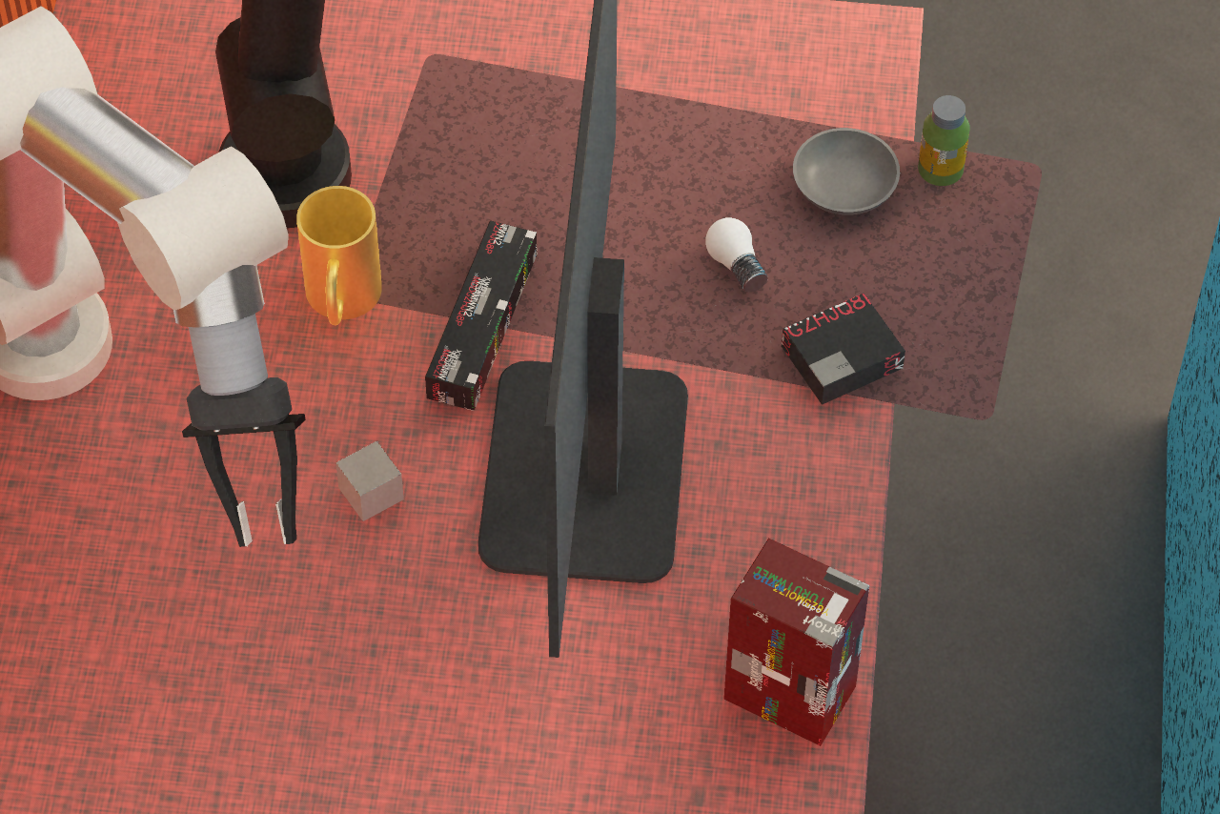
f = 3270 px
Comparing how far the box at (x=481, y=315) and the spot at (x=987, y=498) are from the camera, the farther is the spot at (x=987, y=498).
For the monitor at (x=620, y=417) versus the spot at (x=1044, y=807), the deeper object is the spot at (x=1044, y=807).
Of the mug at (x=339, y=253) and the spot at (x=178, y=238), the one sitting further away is the mug at (x=339, y=253).
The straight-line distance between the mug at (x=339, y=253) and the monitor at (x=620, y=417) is 0.3 m.
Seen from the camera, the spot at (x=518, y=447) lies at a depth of 2.9 m.
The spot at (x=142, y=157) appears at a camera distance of 2.5 m.
